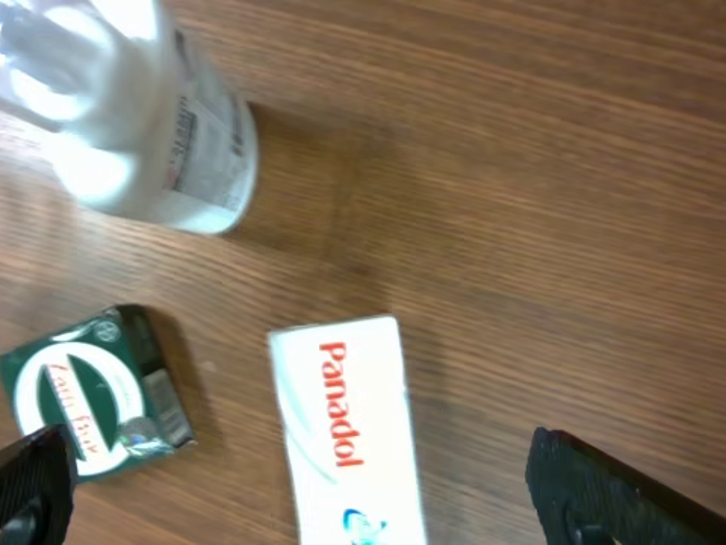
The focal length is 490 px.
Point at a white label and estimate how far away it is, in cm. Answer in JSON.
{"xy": [338, 362], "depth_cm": 18.8}
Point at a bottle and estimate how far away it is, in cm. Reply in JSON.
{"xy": [85, 65], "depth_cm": 10.5}
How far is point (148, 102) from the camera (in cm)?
12.3
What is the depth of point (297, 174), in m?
0.220
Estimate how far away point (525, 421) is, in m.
0.205
